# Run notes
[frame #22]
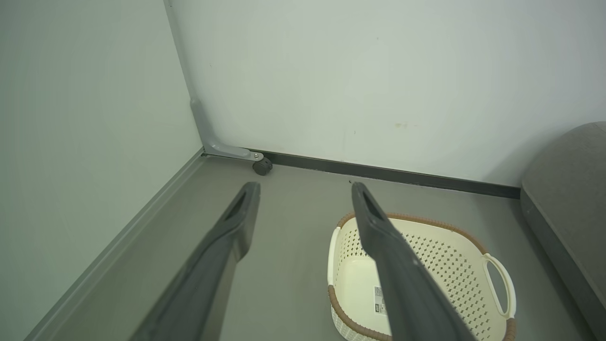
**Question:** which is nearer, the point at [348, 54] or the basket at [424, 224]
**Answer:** the basket at [424, 224]

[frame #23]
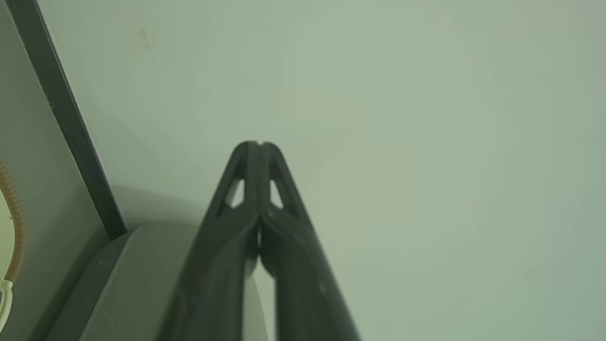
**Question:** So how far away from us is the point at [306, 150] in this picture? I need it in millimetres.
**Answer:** approximately 604 millimetres

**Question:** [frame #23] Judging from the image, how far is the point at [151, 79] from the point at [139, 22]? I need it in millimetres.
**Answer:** approximately 81 millimetres

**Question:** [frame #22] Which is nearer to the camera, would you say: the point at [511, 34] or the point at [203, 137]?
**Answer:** the point at [511, 34]

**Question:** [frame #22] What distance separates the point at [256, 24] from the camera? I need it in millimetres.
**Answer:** approximately 563 millimetres

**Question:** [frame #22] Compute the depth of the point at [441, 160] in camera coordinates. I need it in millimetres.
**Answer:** approximately 705 millimetres

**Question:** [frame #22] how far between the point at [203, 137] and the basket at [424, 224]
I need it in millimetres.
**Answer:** approximately 691 millimetres

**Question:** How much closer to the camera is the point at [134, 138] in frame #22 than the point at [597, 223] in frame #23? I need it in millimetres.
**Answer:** 122 millimetres

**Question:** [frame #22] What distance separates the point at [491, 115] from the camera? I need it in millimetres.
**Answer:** approximately 590 millimetres

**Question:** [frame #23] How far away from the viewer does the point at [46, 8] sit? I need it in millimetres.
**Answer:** approximately 511 millimetres

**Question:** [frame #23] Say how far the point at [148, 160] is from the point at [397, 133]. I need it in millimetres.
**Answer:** approximately 383 millimetres

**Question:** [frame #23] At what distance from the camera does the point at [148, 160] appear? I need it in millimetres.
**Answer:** approximately 639 millimetres

